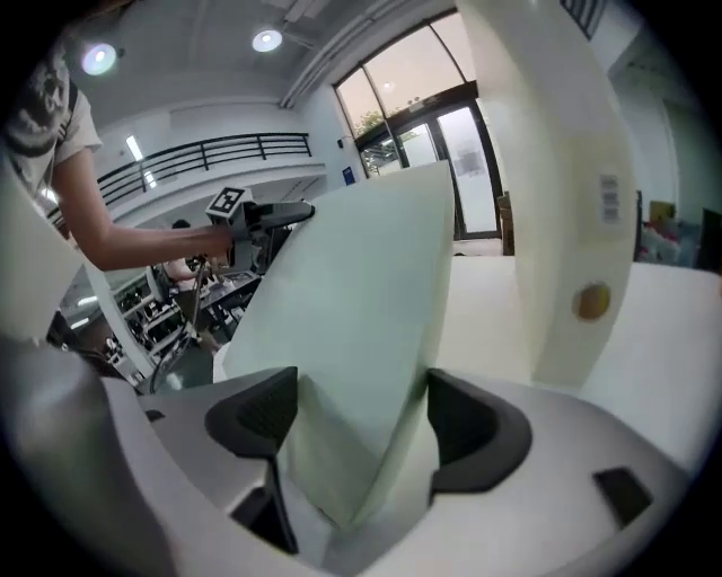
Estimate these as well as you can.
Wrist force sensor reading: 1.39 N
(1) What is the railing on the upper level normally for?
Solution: Keeping people from falling
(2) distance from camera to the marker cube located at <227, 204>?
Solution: 0.7 ft
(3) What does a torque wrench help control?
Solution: How tightly a bolt is fastened
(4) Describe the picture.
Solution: A fisheye view shows gripper jaws holding a pale green object on a white surface, while a person's arm with another gripper holds its far end in a large room with a balcony railing.
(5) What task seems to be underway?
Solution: Handling a pale object with two grippers
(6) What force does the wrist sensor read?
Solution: The wrist sensor reads 1.39 N.
